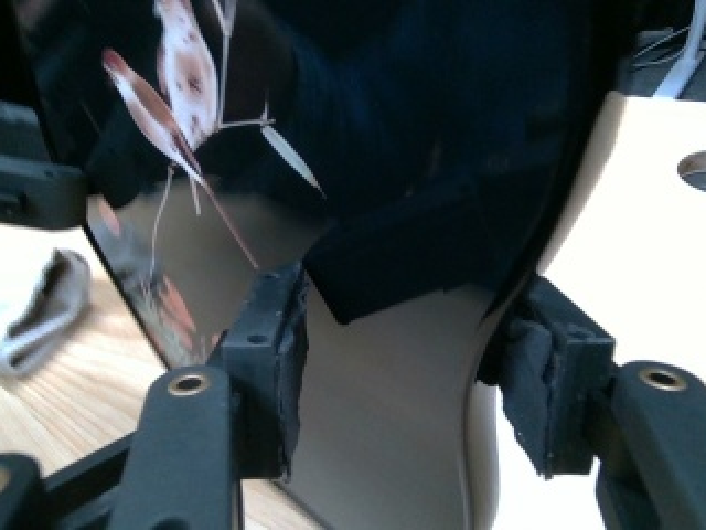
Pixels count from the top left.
Q: How far back from the lens is the point at (129, 380) (inches)?
A: 10.7 inches
Q: Say the depth of the point at (327, 469). Measure in inches.
A: 6.0 inches
Q: Q: distance between the point at (407, 208) and the cloth at (7, 308) (inches)?
A: 12.6 inches
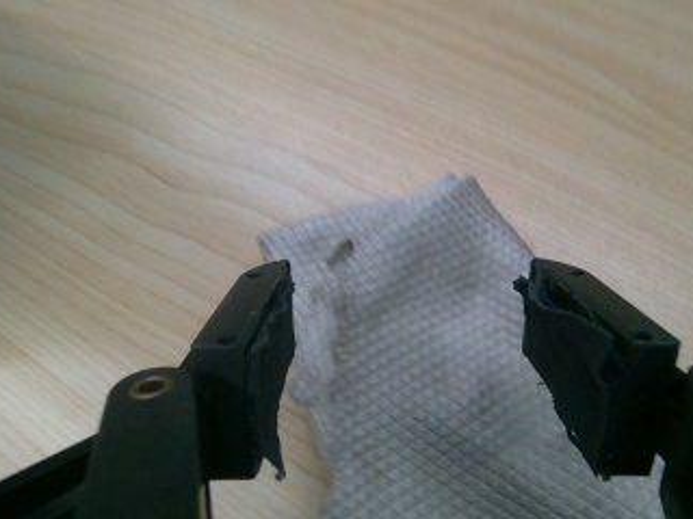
Q: How far back from the lens is the waffle-textured cloth at (421, 357) (inches)?
A: 5.0 inches
Q: Say the depth of the point at (131, 258). Measure in inches.
A: 6.3 inches
Q: Q: distance between the waffle-textured cloth at (421, 357) and the point at (109, 217) (inches)?
A: 4.6 inches
